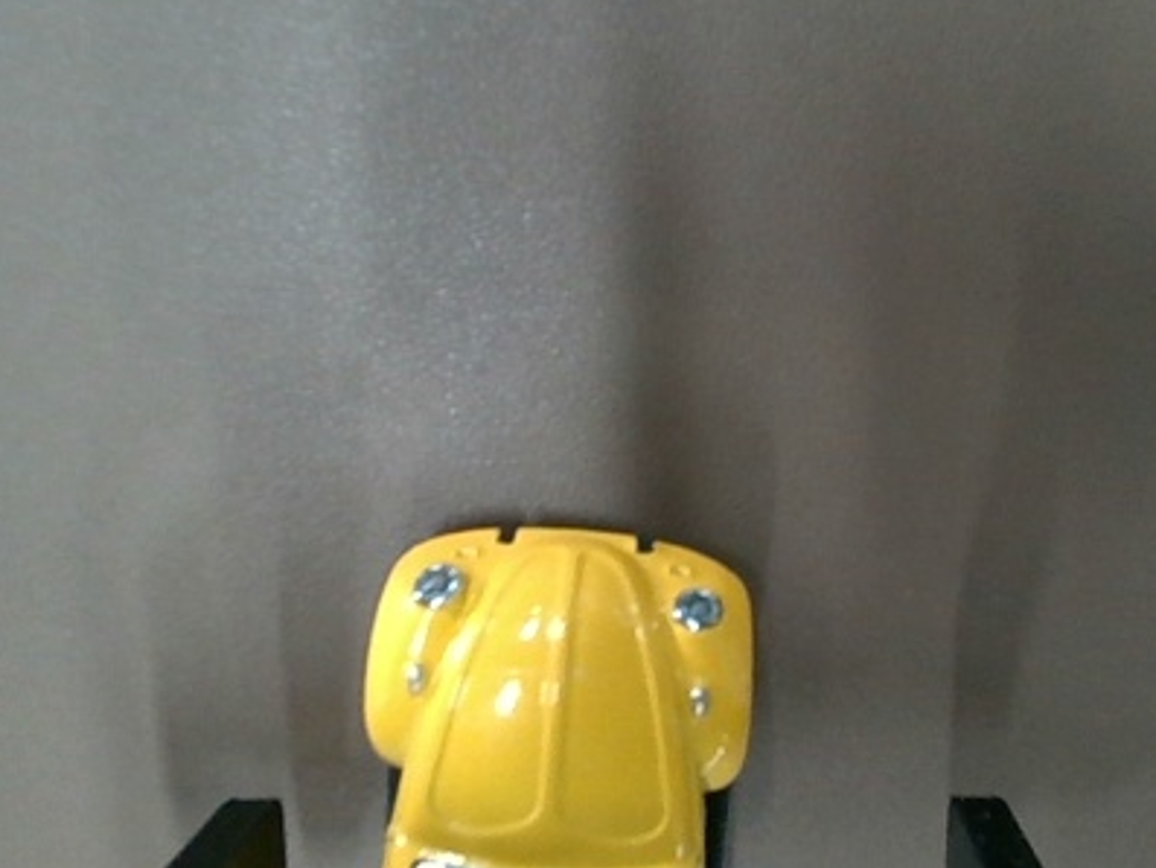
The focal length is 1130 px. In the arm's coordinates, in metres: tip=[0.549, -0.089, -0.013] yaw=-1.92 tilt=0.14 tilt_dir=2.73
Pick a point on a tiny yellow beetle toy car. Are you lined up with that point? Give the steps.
Tiny yellow beetle toy car: pixel (551, 805)
Going straight down, the gripper lands at: (619, 821)
Offset right in the image ≈ -0.004 m
Offset up in the image ≈ 0.024 m
Image right, in the arm's axes = (cos(yaw), sin(yaw)) = (cos(-1.92), sin(-1.92)) = (-0.342, -0.940)
Image up, in the arm's axes = (-sin(yaw), cos(yaw)) = (0.940, -0.342)
Move = offset right × image right + offset up × image up = -0.004 × (-0.342, -0.940) + 0.024 × (0.940, -0.342) = (0.024, -0.004) m
Target = tip + move = (0.549, -0.089) + (0.024, -0.004) = (0.573, -0.093) m
Length of the move = √(0.024² + (-0.004)²) = 0.024 m
Lined up (within 0.02 m)? 0.024 ≥ 0.02, so no
